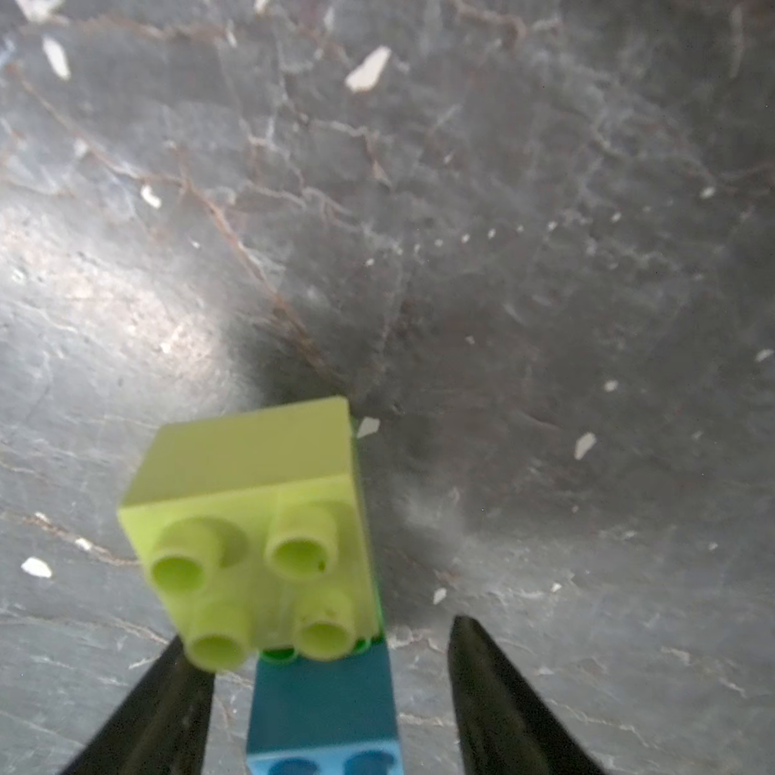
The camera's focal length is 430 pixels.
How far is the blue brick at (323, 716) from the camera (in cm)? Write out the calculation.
Actual span ≈ 3.1 cm
Opposite edges: (250, 726), (394, 708)
Span in the image = √((394 − 250)² + (726 − 708)²) = 145 px
Depth = focal length × actual span ÷ span in the image = 430 × 3.1 ÷ 145 = 9.2 cm
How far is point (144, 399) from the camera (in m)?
0.094
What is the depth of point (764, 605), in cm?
13.1
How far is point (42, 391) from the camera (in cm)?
9.3
